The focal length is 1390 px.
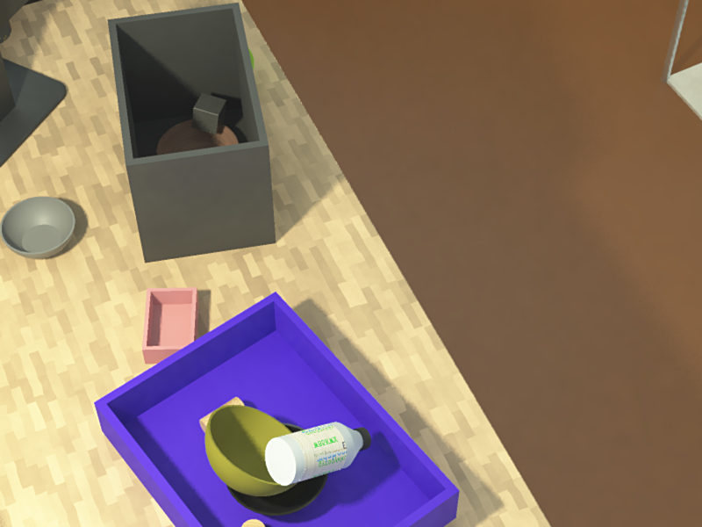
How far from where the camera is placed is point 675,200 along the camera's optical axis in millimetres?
3133

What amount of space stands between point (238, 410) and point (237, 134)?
570 mm

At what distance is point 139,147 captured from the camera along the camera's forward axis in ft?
7.338

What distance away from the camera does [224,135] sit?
2.229 m

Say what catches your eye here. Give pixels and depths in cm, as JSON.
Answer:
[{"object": "bottle", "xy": [314, 451], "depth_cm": 175.2}, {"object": "cube", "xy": [209, 113], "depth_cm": 218.4}]

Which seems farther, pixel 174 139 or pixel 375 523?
pixel 174 139

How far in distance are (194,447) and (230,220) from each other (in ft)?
1.160

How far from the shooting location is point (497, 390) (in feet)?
9.277

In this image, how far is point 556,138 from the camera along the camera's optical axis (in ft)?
10.662

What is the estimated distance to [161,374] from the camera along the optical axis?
6.230 ft

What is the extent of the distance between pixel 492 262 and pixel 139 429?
1284 mm

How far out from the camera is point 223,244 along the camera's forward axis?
6.882ft

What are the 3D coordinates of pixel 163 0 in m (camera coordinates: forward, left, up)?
(2.453, 0.330, 0.463)

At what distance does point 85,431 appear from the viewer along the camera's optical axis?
1.918 meters

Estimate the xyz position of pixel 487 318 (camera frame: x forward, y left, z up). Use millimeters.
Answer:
(2937, -288, -116)

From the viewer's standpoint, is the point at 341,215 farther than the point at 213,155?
Yes

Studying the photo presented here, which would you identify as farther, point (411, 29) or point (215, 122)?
point (411, 29)

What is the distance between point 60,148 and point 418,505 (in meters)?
0.848
